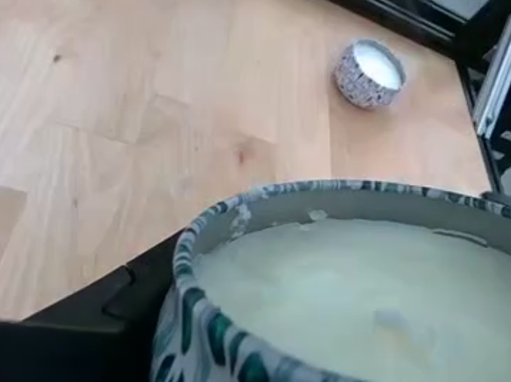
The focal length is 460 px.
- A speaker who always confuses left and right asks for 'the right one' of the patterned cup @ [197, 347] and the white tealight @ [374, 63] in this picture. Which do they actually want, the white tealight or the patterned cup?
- the patterned cup
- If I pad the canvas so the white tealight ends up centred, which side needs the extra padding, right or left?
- right
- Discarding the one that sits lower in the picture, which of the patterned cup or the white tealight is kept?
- the white tealight
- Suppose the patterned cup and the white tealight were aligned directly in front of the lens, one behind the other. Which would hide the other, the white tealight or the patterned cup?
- the patterned cup
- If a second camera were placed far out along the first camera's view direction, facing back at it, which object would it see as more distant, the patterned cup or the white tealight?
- the patterned cup
